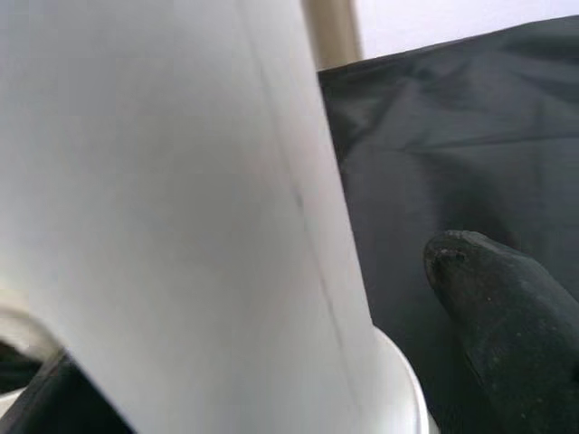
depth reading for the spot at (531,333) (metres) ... 0.060
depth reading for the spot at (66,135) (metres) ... 0.078
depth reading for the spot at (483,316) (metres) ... 0.070
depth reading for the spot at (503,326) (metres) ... 0.065
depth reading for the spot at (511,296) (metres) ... 0.066
